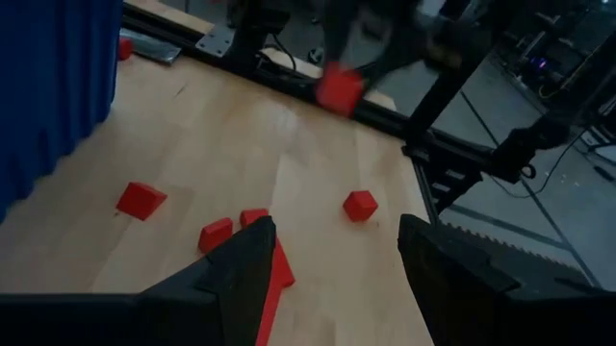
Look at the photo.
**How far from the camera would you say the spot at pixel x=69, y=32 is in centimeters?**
~23.4 cm.

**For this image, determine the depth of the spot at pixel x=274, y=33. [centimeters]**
~54.4 cm.

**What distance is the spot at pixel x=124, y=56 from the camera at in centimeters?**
~46.9 cm.

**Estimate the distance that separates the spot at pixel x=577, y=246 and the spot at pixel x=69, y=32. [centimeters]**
~293.3 cm.

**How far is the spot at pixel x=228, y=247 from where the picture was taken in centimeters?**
~7.8 cm.

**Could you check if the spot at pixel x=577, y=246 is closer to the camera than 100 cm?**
No.

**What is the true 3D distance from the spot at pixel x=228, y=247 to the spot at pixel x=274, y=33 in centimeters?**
~53.9 cm.

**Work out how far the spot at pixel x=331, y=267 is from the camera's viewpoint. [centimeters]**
~35.2 cm.

